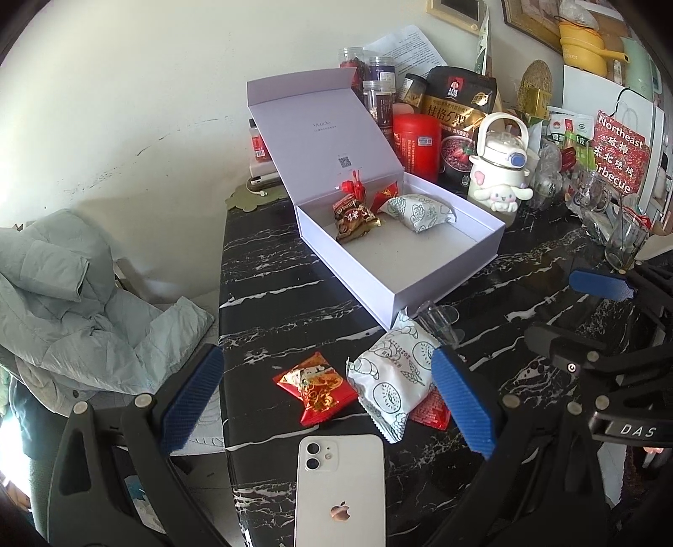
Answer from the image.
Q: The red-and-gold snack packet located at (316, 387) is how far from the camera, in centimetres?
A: 20.1 centimetres
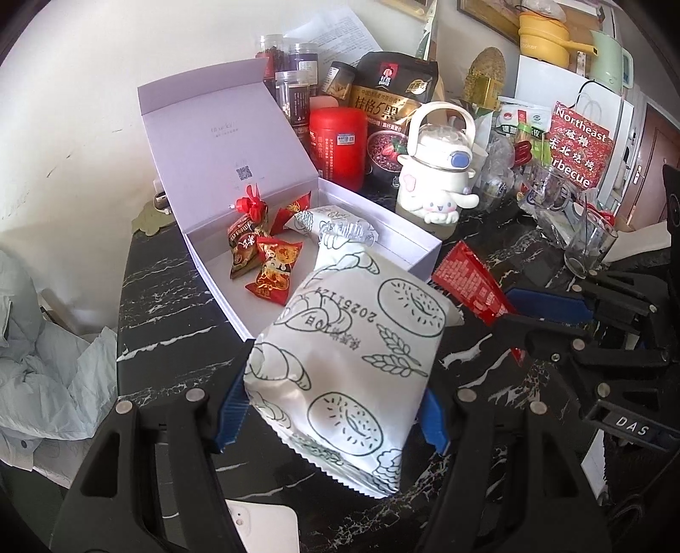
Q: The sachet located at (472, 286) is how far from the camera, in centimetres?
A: 12.5 centimetres
